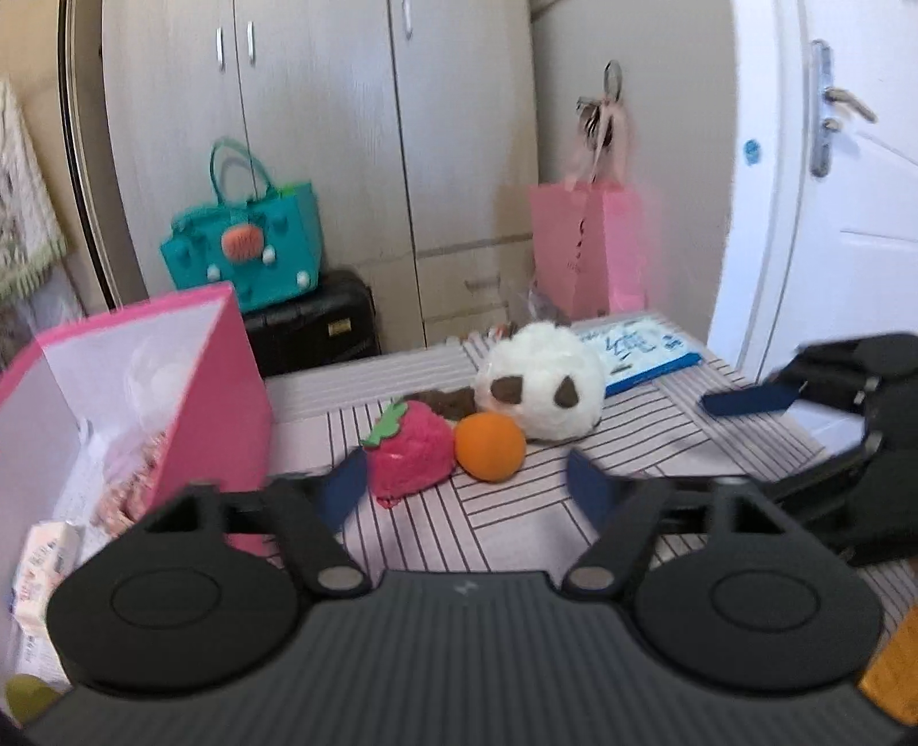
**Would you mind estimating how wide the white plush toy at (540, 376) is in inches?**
3.1

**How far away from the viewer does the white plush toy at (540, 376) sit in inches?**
9.8

